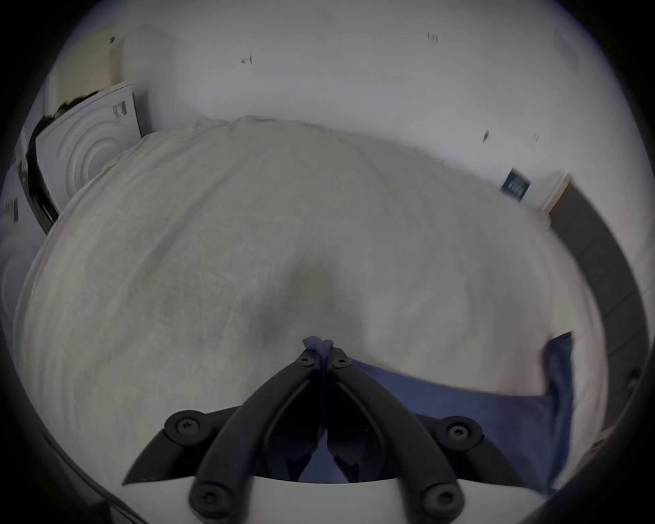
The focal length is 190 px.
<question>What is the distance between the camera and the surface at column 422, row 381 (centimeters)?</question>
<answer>Around 17.5 centimeters.</answer>
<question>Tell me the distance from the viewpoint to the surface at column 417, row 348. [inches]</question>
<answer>Around 7.9 inches.</answer>
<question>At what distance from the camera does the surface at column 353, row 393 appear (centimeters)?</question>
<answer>6.6 centimeters or so.</answer>
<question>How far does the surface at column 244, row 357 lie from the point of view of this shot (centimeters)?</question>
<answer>It's 17.7 centimeters away.</answer>
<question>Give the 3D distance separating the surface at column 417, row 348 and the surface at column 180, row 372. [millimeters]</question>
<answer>275 millimeters or so.</answer>
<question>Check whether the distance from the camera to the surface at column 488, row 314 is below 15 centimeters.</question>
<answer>no</answer>
